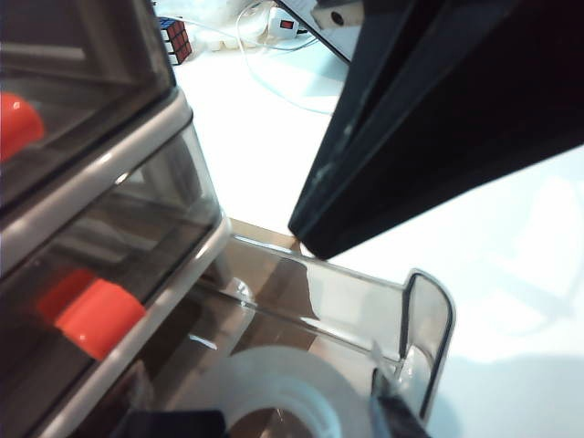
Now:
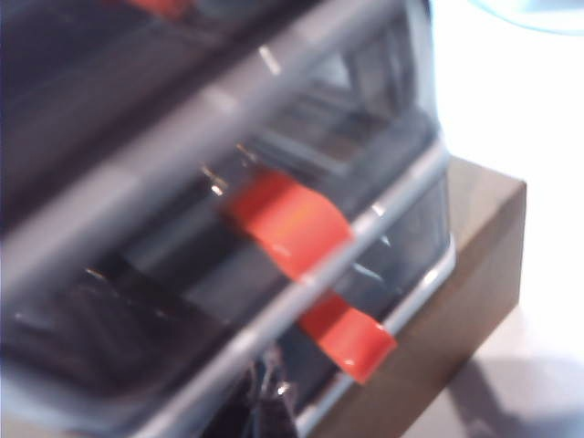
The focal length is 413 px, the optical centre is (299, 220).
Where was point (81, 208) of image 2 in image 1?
out of view
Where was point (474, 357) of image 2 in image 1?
hidden
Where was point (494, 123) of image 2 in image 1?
[289, 185]
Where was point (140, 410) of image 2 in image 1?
out of view
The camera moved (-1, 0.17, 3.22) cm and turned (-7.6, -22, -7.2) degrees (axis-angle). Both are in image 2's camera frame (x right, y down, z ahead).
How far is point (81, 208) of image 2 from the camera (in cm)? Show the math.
In image 1: out of view, so can't triangulate
Estimated depth: about 6.0 cm
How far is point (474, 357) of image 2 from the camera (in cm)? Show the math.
In image 1: hidden, so can't triangulate
Estimated depth: about 22.4 cm
